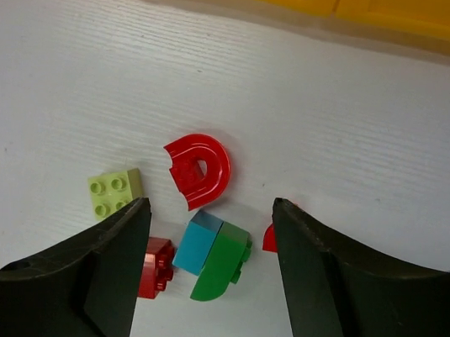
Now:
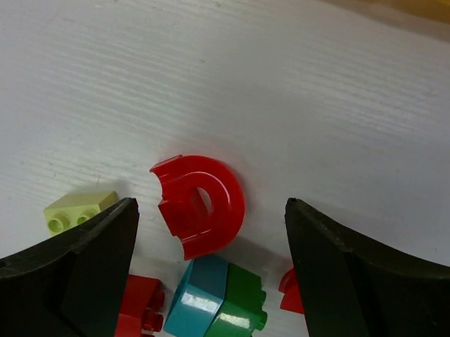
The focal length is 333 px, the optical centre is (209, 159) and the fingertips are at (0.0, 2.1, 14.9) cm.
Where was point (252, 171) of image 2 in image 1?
[237, 146]
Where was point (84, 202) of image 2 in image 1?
[116, 172]
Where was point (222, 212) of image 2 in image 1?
[214, 172]
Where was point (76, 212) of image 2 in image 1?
[110, 177]
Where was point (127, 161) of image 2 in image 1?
[146, 143]
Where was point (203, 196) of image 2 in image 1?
[200, 163]
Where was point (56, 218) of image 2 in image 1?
[97, 182]
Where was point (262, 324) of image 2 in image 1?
[246, 259]
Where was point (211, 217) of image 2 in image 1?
[207, 178]
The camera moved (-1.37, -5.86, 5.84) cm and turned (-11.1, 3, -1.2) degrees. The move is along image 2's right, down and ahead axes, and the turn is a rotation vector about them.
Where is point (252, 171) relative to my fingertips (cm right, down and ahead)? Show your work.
In image 1: (237, 146)
Lens distortion: small
Without the rotation = (237, 146) rotated by (11.1, -3, 1.2) degrees = (221, 81)
Shift in y = 81 - 171 = -90 px
Pixels from centre = 81 - 159 = -78 px
Depth = (focal length * move down - pixels from centre * move ahead) / shift = (333 * (-5.86) - (-78) * 5.84) / (-90) = (-1951.38 - (-455.52)) / (-90) = -1495.86 / (-90) = 16.6 cm
Right of the camera = (x - centre x) * depth / focal length = (252 - 209) * 16.6 / 333 = 2.1 cm
Down from the camera = (y - centre y) * depth / focal length = (171 - 159) * 16.6 / 333 = 0.6 cm
From the fingertips = (right, down, depth) - fingertips = (2.1, 0.6, 16.6) - (0.0, 2.1, 14.9) = (2.1, -1.5, 1.7) cm
If I closed now, would that point be between the fingertips? no
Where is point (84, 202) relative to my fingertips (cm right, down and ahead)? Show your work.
In image 1: (116, 172)
Lens distortion: small
Without the rotation = (116, 172) rotated by (11.1, -3, 1.2) degrees = (96, 105)
Shift in y = 105 - 202 = -97 px
Pixels from centre = 105 - 159 = -54 px
Depth = (focal length * move down - pixels from centre * move ahead) / shift = (333 * (-5.86) - (-54) * 5.84) / (-97) = (-1951.38 - (-315.36)) / (-97) = -1636.02 / (-97) = 16.9 cm
Right of the camera = (x - centre x) * depth / focal length = (84 - 209) * 16.9 / 333 = -6.3 cm
Down from the camera = (y - centre y) * depth / focal length = (202 - 159) * 16.9 / 333 = 2.2 cm
From the fingertips = (right, down, depth) - fingertips = (-6.3, 2.2, 16.9) - (0.0, 2.1, 14.9) = (-6.3, 0.1, 2.0) cm
If I closed now, would that point be between the fingertips? no
